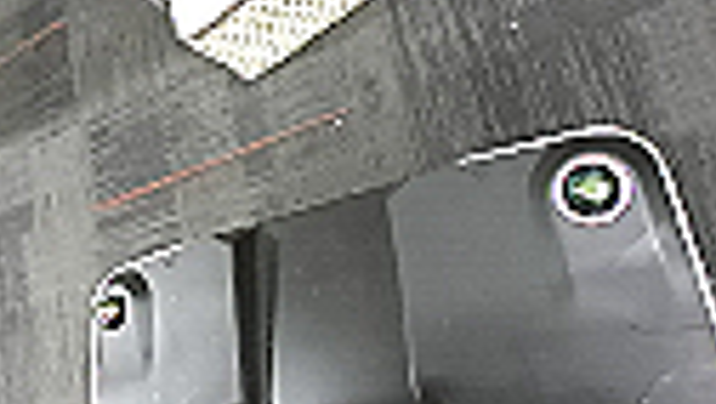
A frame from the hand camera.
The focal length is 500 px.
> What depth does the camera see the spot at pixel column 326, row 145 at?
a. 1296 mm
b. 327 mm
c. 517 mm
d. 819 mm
d.
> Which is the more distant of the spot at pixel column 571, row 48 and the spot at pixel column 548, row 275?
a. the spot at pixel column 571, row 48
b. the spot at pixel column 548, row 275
a.
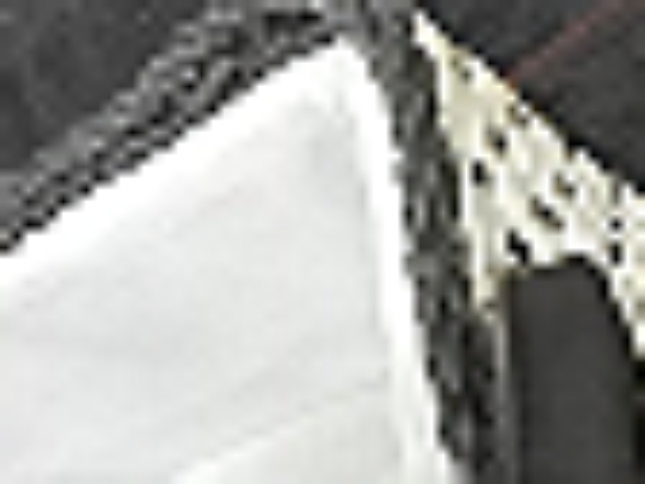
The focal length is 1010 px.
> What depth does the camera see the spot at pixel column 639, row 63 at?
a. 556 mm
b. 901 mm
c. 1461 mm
a.
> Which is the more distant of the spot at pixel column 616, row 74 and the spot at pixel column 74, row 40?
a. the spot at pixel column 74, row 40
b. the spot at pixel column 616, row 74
a.
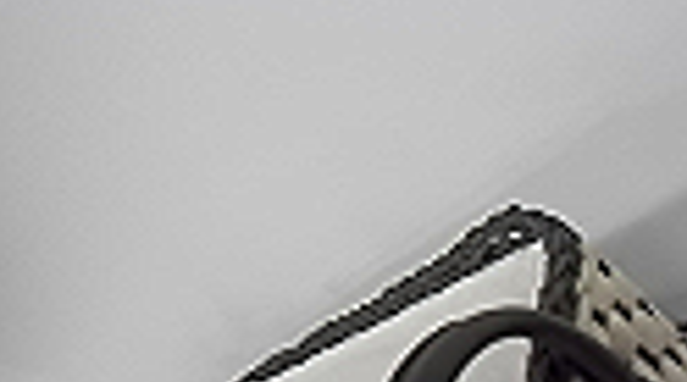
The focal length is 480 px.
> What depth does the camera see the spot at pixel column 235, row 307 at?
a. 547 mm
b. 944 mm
a.
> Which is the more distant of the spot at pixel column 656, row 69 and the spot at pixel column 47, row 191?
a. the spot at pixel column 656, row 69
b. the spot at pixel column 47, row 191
b.
